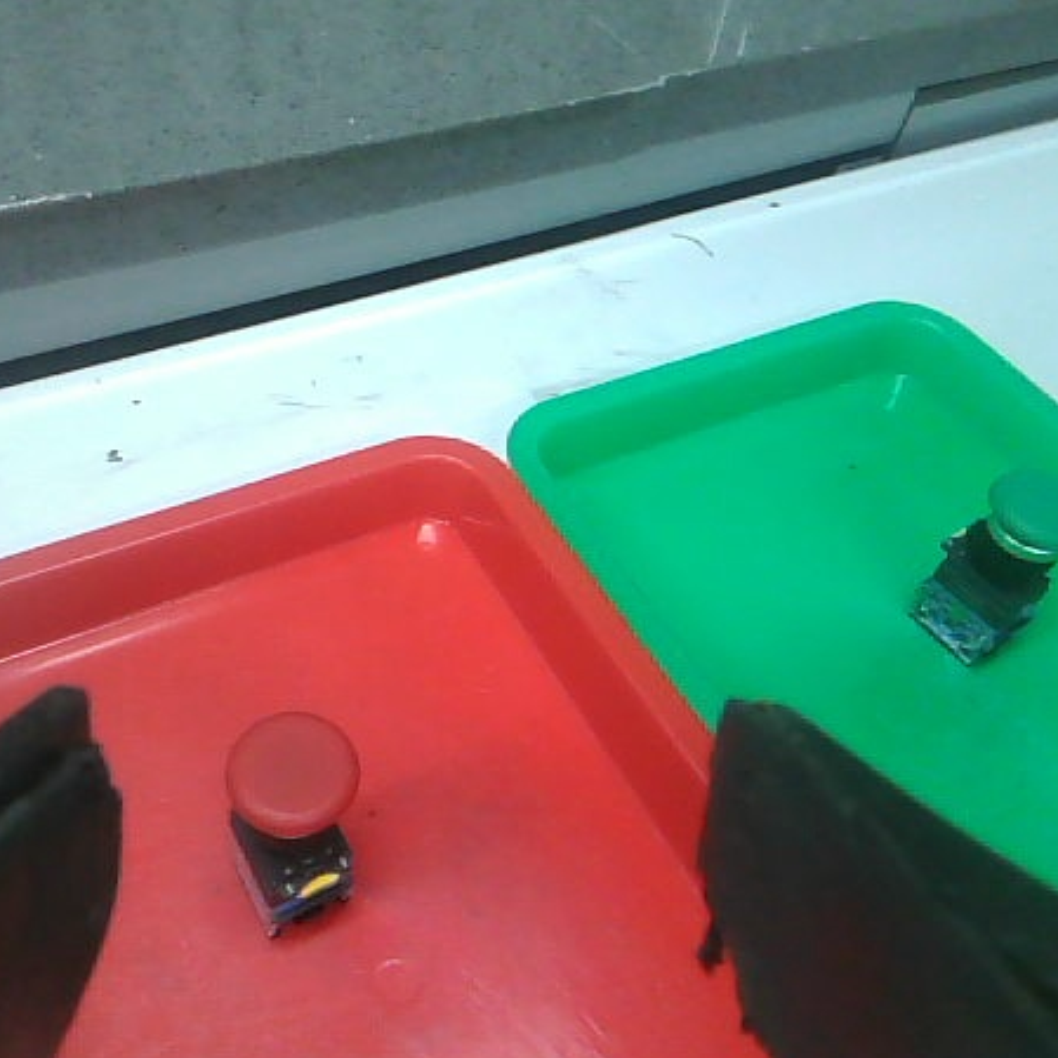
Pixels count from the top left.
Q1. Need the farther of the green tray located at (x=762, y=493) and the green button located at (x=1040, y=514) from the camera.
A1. the green tray

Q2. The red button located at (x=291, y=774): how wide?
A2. 0.04 m

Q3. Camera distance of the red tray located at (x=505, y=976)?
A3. 0.37 m

